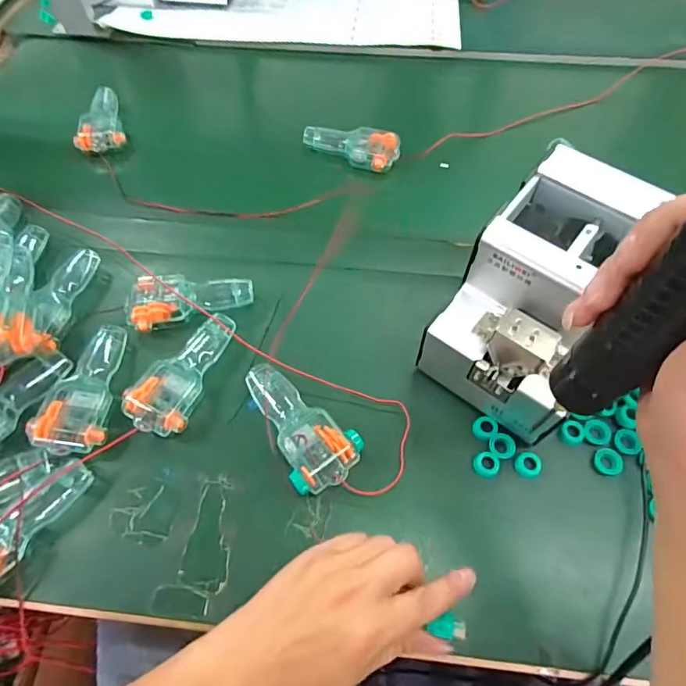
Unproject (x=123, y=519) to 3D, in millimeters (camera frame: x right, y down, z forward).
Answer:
(-181, 145, 387)

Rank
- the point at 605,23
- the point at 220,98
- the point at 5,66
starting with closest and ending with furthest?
1. the point at 5,66
2. the point at 605,23
3. the point at 220,98

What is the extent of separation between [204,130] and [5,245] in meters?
0.684

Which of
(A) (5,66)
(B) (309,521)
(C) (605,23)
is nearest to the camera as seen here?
(B) (309,521)

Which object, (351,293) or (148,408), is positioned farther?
(351,293)

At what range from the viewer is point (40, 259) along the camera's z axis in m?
0.501

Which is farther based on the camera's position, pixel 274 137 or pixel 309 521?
pixel 274 137

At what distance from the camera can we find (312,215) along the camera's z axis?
0.583 metres

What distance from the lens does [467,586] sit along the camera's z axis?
1.007 ft

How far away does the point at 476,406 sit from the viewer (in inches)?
16.90

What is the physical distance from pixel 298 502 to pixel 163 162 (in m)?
0.694

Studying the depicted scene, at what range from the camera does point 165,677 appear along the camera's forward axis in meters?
0.276

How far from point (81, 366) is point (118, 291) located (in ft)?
0.345

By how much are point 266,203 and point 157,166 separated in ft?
0.653

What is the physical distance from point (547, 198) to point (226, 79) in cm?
78.2

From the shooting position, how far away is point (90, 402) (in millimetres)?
411

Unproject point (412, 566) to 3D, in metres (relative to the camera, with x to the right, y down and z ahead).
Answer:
(0.045, 0.144, 0.303)

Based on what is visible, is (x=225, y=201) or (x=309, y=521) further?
(x=225, y=201)

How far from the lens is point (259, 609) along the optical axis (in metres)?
0.289

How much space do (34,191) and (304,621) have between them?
917 mm

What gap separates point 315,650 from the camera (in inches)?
10.57

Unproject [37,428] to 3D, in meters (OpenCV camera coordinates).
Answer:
(-0.254, 0.071, 0.392)

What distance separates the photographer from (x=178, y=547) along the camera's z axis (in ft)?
1.239
